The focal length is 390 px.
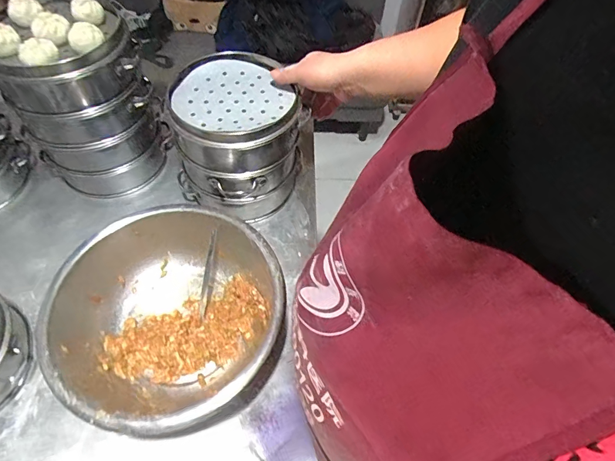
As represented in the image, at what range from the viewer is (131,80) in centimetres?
60.4

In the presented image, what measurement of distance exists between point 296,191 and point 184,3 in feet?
5.449

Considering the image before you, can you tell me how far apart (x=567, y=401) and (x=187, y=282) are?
573 mm

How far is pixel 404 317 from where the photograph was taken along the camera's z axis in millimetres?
209

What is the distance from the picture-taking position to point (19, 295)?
597 mm

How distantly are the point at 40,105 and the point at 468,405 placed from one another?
2.122 feet

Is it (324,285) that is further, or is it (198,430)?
(198,430)

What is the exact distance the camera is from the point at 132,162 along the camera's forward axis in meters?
0.680

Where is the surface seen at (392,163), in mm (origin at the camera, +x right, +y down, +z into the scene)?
(66, -52, 307)

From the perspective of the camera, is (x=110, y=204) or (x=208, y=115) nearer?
(x=208, y=115)

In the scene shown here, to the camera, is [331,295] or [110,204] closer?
[331,295]

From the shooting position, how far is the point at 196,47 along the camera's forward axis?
2139mm

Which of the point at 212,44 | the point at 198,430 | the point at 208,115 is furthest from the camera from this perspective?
the point at 212,44

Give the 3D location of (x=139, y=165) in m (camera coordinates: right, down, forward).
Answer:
(-0.297, -0.114, 0.695)

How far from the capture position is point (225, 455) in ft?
1.633

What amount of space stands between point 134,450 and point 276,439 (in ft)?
0.575

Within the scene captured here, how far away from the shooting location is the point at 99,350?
1.761 feet

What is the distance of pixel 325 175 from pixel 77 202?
1.299m

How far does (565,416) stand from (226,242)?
514 millimetres

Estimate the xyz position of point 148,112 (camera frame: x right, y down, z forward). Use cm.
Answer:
(-26.9, -19.8, 66.4)

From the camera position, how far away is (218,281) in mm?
620

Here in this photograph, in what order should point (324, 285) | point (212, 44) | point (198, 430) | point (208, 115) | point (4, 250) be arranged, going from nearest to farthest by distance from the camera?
point (324, 285)
point (198, 430)
point (208, 115)
point (4, 250)
point (212, 44)

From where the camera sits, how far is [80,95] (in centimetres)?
61.0
